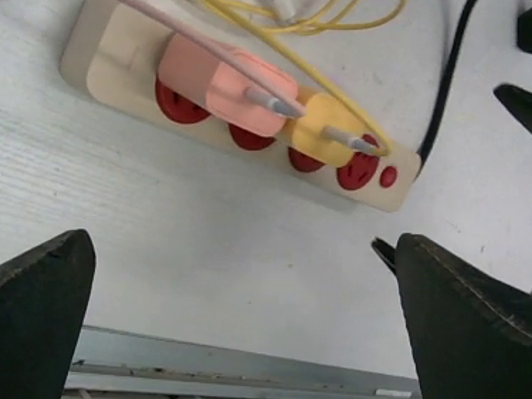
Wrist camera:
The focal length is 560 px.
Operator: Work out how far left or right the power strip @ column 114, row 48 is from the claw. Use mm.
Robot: 56 mm left
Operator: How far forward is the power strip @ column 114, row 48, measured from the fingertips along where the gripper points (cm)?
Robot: 10.4 cm
